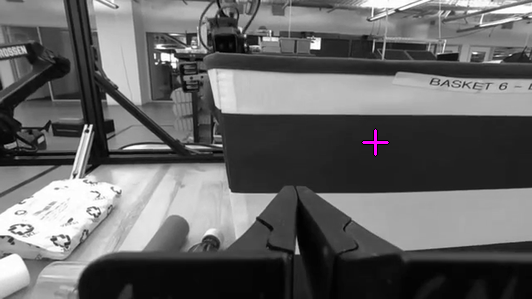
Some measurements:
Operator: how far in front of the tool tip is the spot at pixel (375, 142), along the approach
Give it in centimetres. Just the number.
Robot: 8.8
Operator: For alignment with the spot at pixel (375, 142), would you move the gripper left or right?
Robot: right
